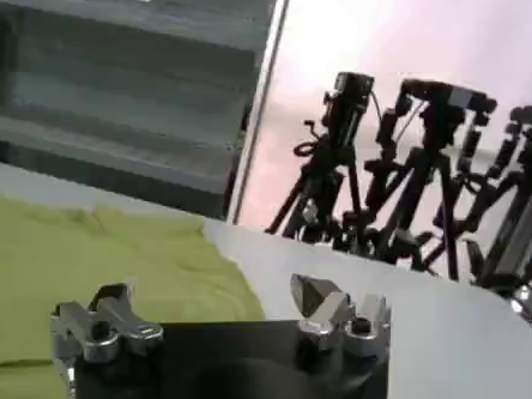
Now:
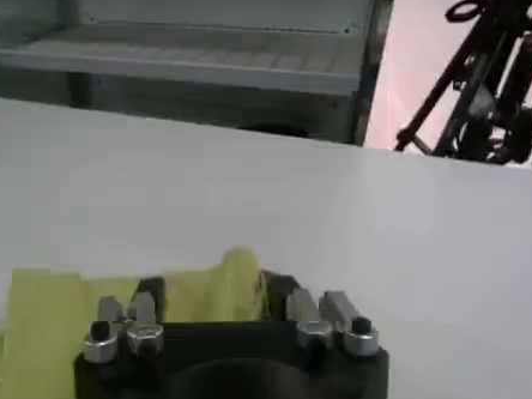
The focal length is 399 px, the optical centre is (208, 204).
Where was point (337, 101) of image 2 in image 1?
[213, 195]
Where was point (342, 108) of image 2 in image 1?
[217, 201]
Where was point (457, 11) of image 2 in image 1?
[301, 149]
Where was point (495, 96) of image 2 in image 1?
[318, 208]
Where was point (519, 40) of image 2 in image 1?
[330, 173]
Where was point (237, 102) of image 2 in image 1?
[138, 189]
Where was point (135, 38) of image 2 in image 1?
[59, 124]
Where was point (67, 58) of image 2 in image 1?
out of view
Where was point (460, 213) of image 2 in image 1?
[244, 250]
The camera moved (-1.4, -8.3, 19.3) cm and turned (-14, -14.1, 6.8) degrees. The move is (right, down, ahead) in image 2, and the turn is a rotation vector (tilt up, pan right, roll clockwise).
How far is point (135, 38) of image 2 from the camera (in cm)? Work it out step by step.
In image 1: (59, 124)
Lens distortion: small
Corrected for the turn = (59, 124) rotated by (14, 14.1, -6.8) degrees = (143, 37)
Shift in x = 143 - 135 = 8 px, too small to triangulate
Estimated depth ≈ 105.5 cm
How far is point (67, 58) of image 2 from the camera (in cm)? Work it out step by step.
In image 1: out of view, so can't triangulate
Estimated depth ≈ 95.2 cm
